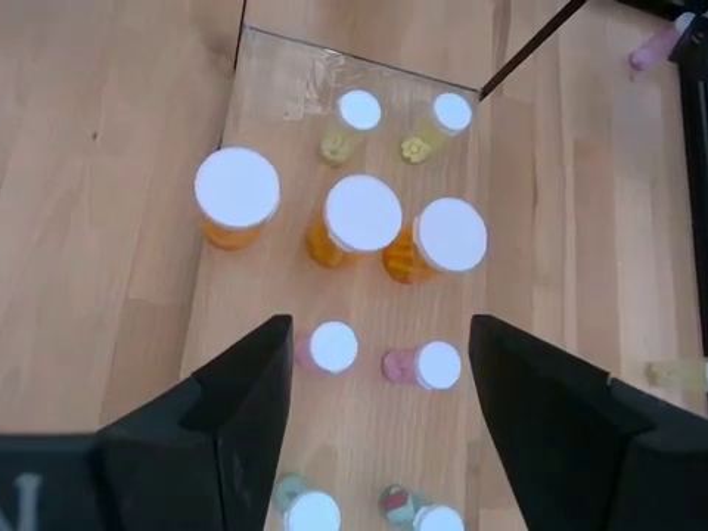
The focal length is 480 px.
- Should the TCP slide left or right to align with the pink bottle @ [424, 366]?
- Right
- In which direction and by how much should the end effector translate sideways to align with the small pale yellow bottle @ [443, 120]? Roughly is fine. Write numbers in words.
- Right six centimetres
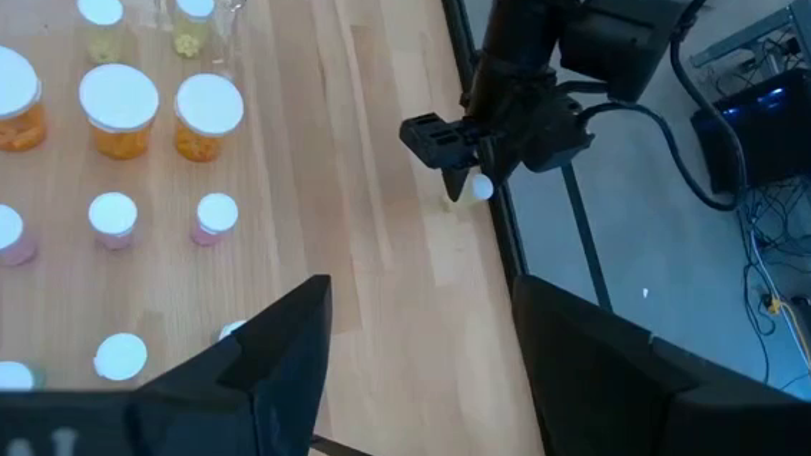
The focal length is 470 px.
- Should the TCP slide left or right to align with the small white-capped bottle @ [112, 208]?
- Left
- In which direction and by how much should the end effector translate sideways to align with the pink bottle @ [218, 211]? Roughly is fine. Write numbers in words.
- Left eleven centimetres
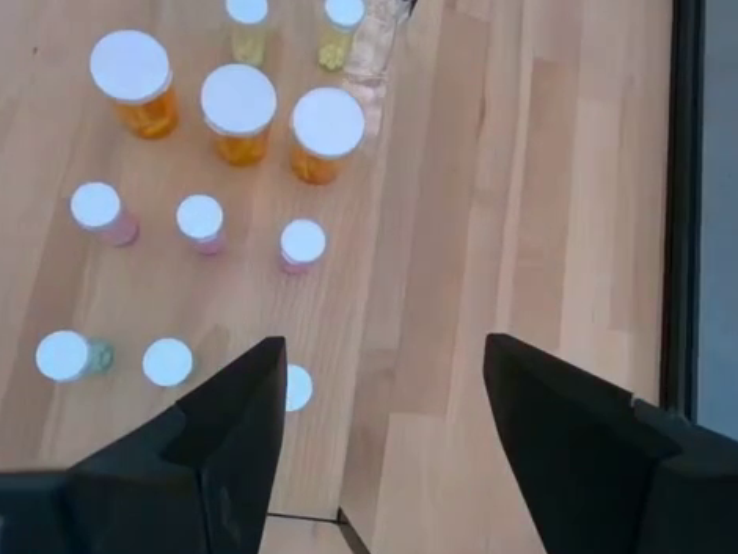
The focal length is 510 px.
- Should the TCP slide left or right to align with the small white-capped bottle @ [197, 214]?
- Left
- In which direction and by how much should the end effector translate sideways to align with the pink bottle @ [99, 214]? Roughly is fine. Write numbers in words.
- Left fifteen centimetres
